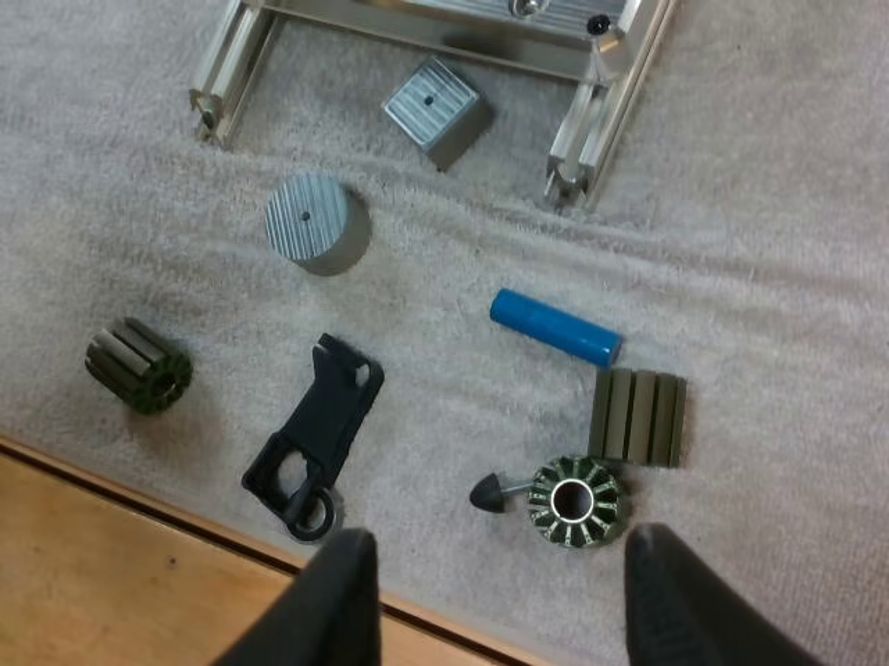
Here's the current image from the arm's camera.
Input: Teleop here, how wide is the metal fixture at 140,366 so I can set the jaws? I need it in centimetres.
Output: 3.9 cm
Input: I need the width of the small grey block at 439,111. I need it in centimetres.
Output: 4.6 cm
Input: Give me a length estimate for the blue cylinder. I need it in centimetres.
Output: 6.6 cm
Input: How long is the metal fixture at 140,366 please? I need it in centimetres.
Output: 5.5 cm
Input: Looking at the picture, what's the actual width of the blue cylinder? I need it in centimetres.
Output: 1.7 cm
